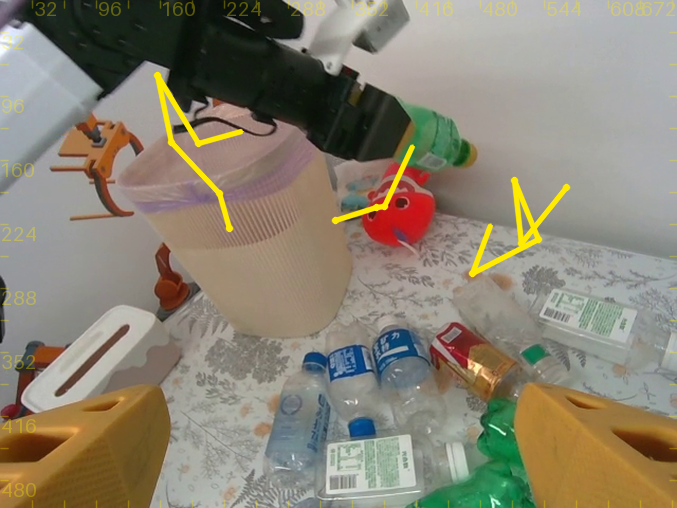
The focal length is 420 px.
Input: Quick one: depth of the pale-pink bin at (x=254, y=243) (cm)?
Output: ~52.2 centimeters
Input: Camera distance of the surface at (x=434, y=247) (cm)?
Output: ~72.3 centimeters
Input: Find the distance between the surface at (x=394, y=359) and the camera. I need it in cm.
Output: ~49.6 centimeters
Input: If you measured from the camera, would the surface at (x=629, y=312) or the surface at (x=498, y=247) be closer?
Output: the surface at (x=629, y=312)
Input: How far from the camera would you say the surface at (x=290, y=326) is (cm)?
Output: ~63.2 centimeters
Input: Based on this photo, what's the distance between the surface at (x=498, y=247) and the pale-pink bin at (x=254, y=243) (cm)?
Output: ~39.8 centimeters
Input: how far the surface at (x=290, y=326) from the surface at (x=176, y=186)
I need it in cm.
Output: ~27.2 centimeters
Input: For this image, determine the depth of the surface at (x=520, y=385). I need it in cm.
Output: ~44.9 centimeters
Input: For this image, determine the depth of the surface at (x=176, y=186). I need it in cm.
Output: ~46.4 centimeters
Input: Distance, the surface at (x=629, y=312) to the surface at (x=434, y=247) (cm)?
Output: ~31.0 centimeters
